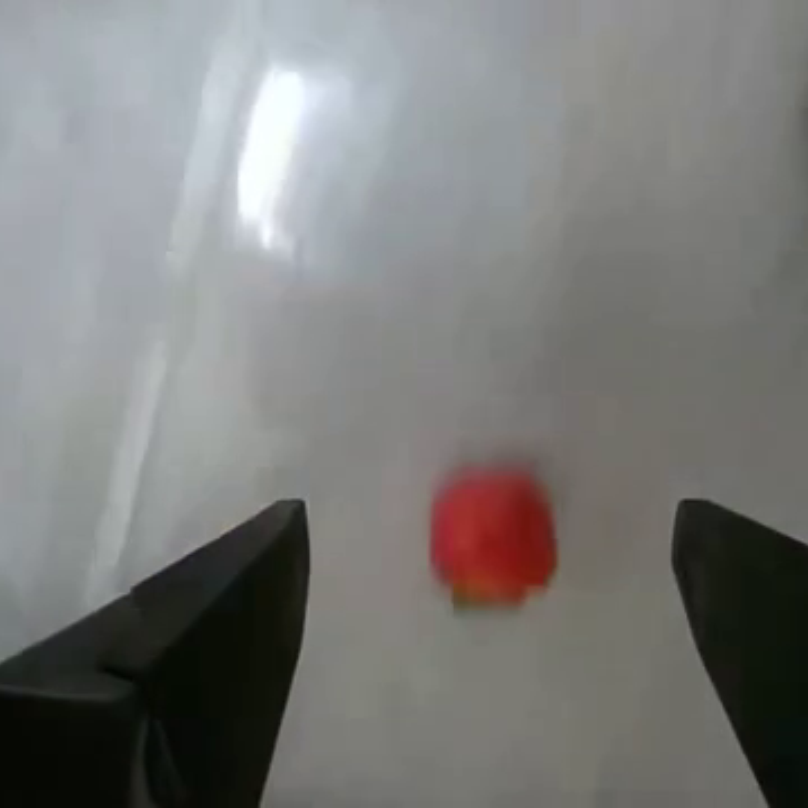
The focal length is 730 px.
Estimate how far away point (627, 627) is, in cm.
21.2
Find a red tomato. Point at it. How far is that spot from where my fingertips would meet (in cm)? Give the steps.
Where the fingertips would meet: pixel (492, 538), depth: about 11.0 cm
Red tomato: pixel (490, 535), depth: about 18.6 cm
Forward = object depth - fingertip depth = 18.6 - 11.0 = 7.6 cm
Right of the fingertips: about 0.7 cm
Down from the fingertips: about 1.3 cm
Straight-line distance = sqrt(forward^2 + right^2 + down^2) = sqrt(7.6^2 + 0.7^2 + 1.3^2) = 7.7 cm
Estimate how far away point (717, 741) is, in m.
0.224
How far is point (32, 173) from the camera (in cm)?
18.0
